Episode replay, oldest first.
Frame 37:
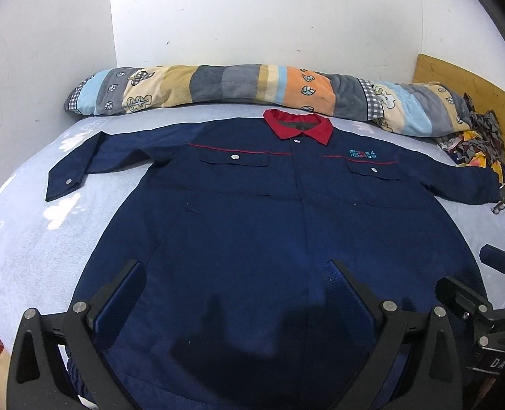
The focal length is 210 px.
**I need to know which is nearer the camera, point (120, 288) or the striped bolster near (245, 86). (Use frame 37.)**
Point (120, 288).

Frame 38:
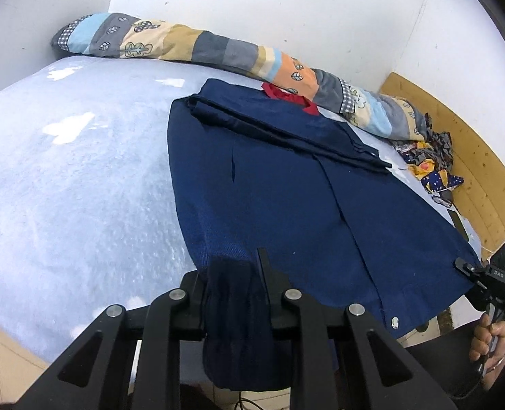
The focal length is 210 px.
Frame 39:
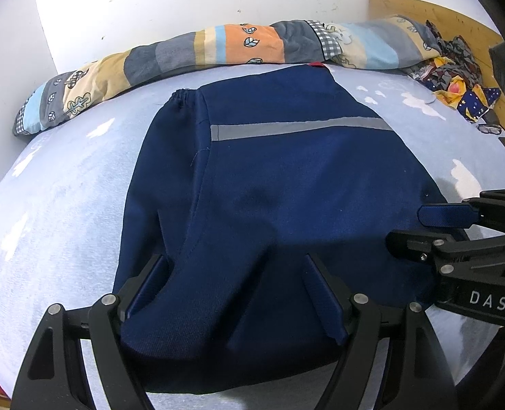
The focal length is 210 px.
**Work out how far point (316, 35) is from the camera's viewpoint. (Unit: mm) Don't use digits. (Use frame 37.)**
Eight hundred thirty-one millimetres.

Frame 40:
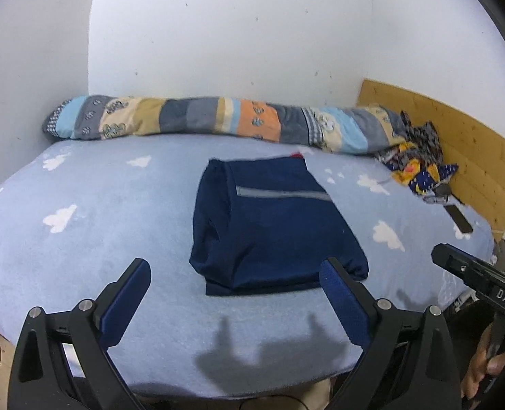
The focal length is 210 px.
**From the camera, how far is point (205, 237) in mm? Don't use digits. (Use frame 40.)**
Two hundred ninety-two millimetres.

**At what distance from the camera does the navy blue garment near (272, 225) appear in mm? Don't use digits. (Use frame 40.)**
Three hundred thirty-three millimetres.

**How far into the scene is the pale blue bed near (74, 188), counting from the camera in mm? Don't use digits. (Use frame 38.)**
One hundred fifty-nine millimetres.

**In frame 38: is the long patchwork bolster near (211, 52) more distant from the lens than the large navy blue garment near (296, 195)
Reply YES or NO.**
YES.

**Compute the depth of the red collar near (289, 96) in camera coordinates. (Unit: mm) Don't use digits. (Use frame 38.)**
Five hundred eighty-six millimetres.

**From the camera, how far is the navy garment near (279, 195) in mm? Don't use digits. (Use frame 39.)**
One hundred thirty-six millimetres.

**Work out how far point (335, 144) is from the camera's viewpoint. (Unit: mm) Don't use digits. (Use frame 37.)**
Four hundred thirty-two millimetres.

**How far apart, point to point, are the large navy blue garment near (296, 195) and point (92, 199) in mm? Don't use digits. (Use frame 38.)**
Two hundred twenty-nine millimetres.

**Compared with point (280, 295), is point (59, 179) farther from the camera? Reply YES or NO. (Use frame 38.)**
YES.

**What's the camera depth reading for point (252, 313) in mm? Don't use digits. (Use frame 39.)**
Ninety-seven millimetres.

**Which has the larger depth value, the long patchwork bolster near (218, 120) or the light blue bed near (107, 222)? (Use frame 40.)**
The long patchwork bolster.

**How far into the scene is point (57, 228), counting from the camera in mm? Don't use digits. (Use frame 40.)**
Two hundred eighty-two millimetres.

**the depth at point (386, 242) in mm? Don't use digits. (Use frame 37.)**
Two hundred fifteen millimetres.

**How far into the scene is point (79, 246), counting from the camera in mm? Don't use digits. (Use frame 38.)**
One hundred twenty-nine millimetres.

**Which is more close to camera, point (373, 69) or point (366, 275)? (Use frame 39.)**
Point (366, 275).

